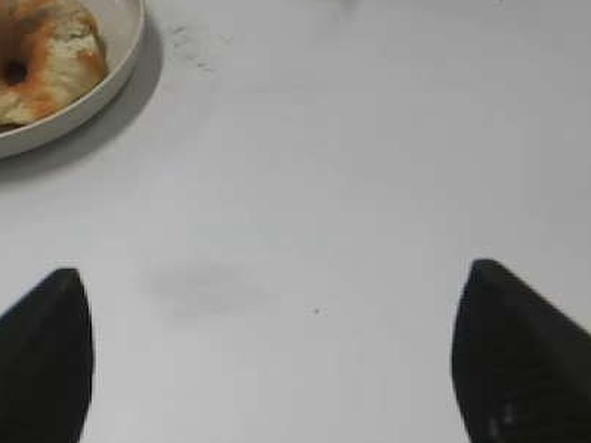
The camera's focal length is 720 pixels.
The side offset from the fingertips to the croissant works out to 15.7 cm to the left.
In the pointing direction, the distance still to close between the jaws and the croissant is 34.7 cm.
